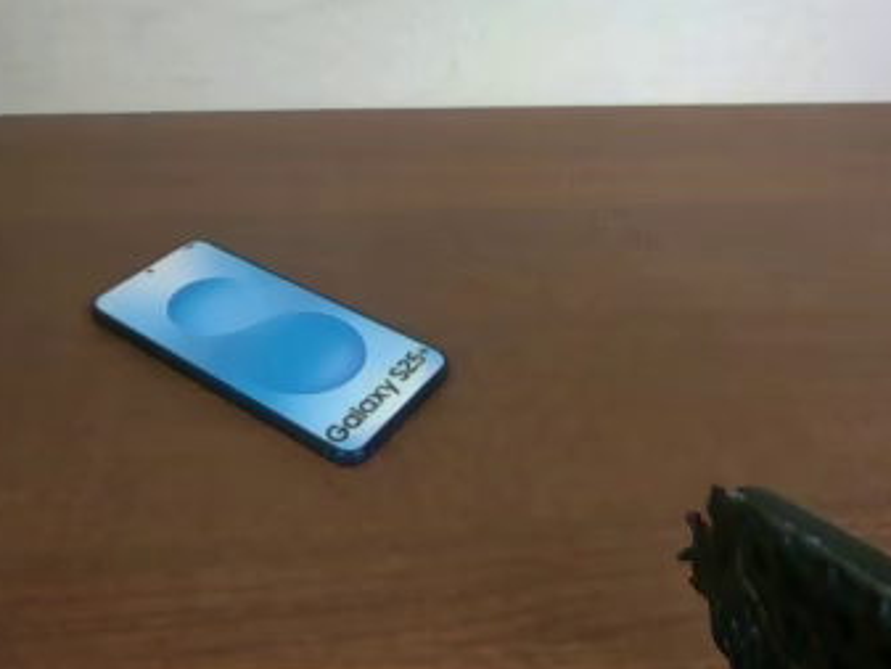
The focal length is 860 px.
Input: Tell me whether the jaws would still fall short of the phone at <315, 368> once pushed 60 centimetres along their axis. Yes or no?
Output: no
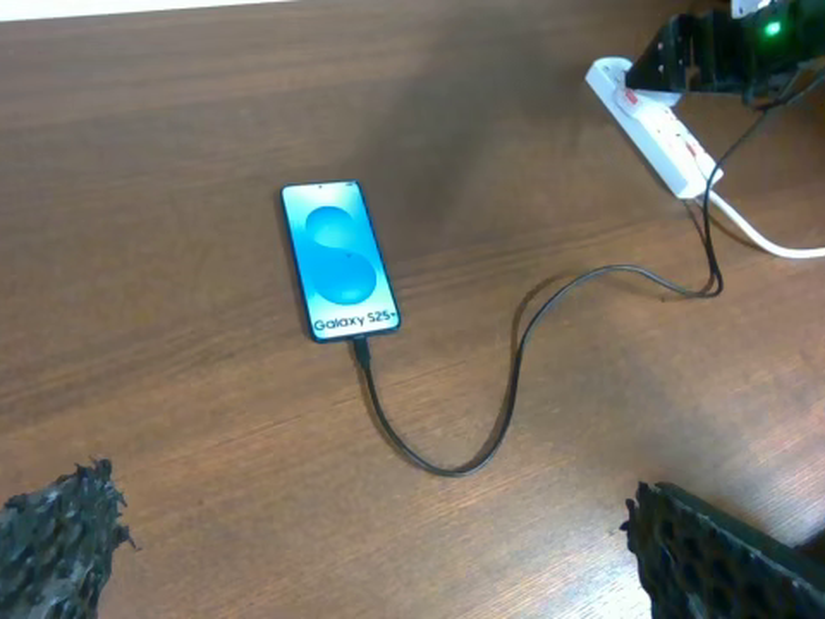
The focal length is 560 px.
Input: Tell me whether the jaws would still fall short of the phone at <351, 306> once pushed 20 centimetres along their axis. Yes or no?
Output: yes
